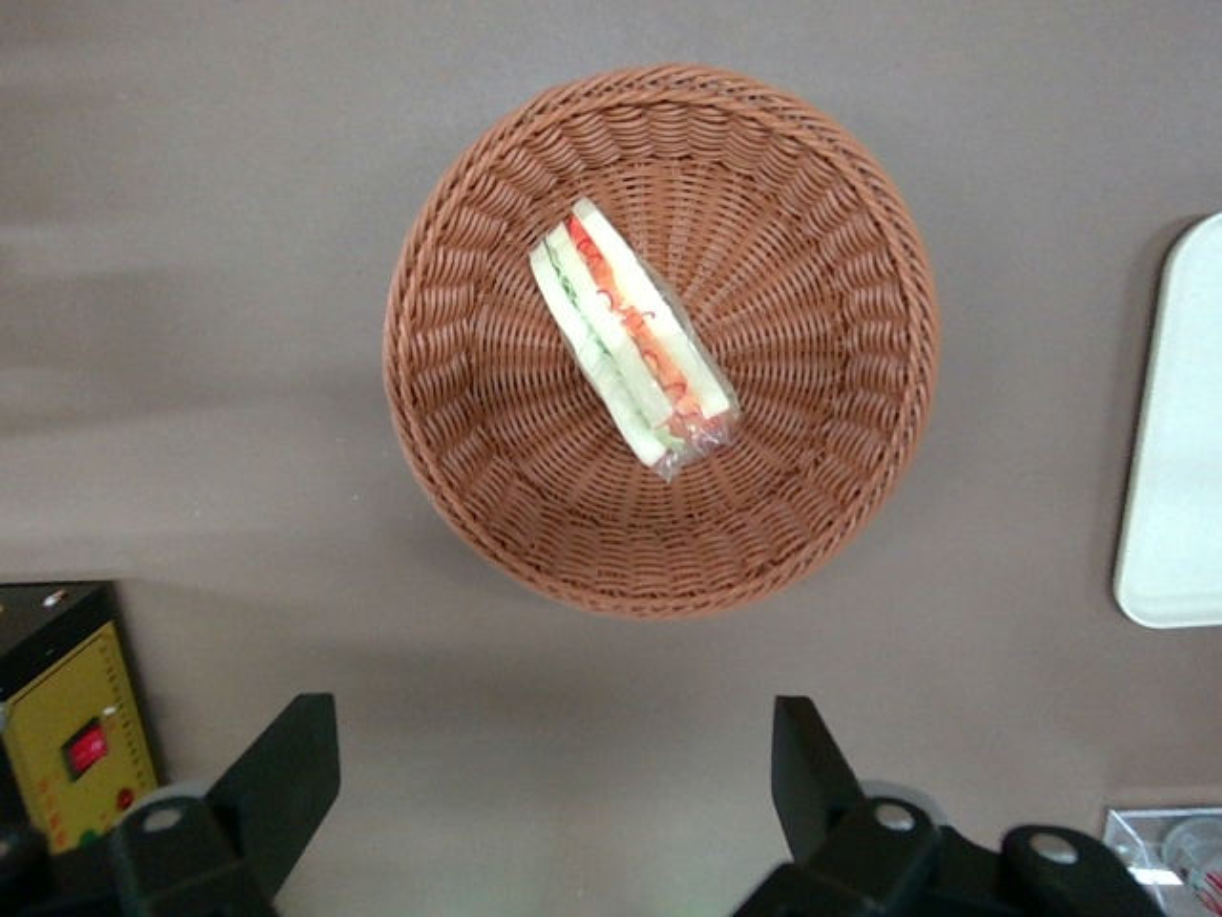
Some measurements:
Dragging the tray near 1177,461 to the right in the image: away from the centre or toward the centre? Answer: Away from the centre.
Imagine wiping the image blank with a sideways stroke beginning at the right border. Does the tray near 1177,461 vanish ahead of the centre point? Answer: Yes.
